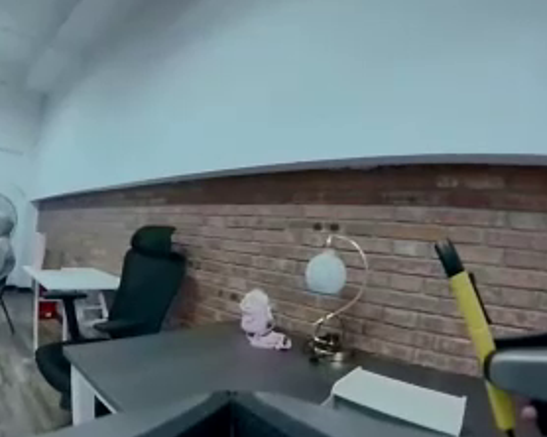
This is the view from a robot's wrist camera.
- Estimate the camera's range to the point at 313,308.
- 1.13m
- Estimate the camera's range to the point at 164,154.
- 1.60m
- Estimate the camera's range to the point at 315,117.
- 1.10m
